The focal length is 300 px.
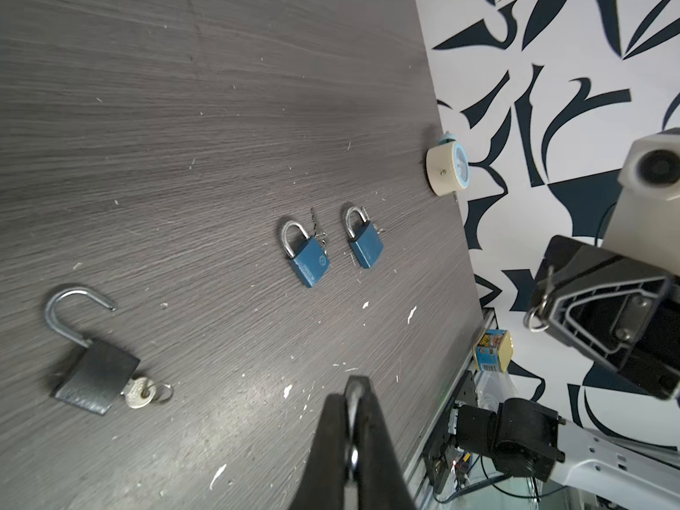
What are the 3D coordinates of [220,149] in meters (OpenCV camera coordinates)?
(-0.101, -0.084, 0.254)

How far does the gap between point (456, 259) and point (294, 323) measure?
415mm

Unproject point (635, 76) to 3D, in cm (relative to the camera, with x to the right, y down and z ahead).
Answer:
(48.4, -27.3, 46.1)

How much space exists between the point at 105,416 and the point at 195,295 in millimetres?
82

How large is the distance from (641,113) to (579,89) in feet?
0.33

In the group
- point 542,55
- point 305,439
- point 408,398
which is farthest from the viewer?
point 542,55

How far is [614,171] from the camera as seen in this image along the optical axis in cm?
51.2

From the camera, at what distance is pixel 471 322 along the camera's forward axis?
0.63 metres

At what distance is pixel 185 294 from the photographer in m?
0.23

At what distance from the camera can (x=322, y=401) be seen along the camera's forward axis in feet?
1.03

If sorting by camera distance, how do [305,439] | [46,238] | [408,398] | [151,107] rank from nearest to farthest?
[46,238] < [151,107] < [305,439] < [408,398]

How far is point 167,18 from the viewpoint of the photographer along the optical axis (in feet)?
0.76

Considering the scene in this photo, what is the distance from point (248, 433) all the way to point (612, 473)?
0.43 meters

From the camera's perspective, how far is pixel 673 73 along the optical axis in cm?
43.5

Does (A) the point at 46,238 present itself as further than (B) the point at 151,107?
No

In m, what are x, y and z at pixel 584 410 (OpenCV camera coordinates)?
(0.549, 0.326, 0.667)

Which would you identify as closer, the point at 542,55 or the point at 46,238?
the point at 46,238

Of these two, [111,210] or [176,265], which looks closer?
[111,210]

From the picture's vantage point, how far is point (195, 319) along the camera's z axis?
230 millimetres

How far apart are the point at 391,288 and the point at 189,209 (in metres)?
0.28

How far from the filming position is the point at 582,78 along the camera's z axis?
502 millimetres

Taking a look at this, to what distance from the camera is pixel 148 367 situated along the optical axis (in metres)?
0.21

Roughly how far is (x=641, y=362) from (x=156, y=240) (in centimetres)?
32.4
